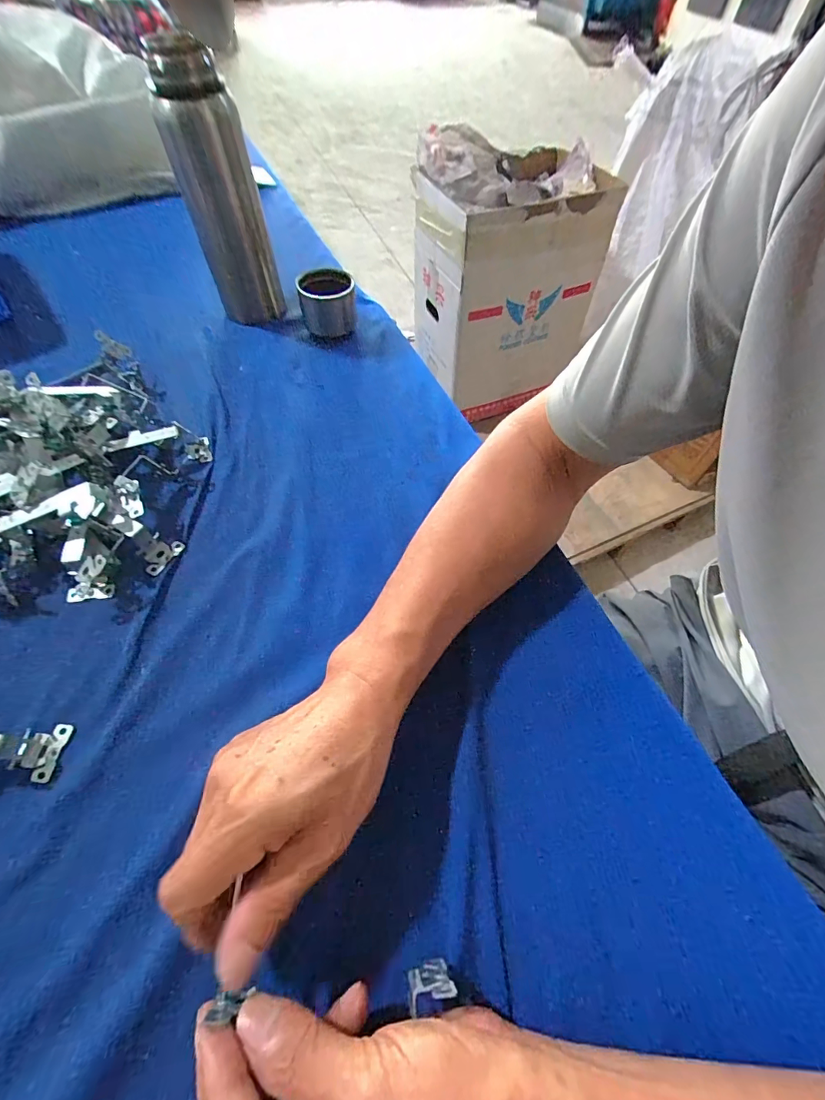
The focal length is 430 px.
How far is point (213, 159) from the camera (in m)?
0.408
